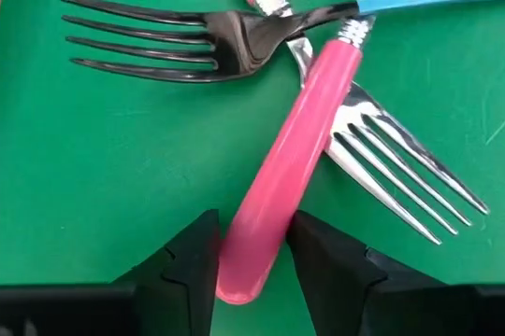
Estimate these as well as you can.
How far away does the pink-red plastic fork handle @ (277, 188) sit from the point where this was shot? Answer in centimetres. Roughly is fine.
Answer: Maybe 9 cm.
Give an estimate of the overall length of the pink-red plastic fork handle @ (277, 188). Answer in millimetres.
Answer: That's around 85 mm.
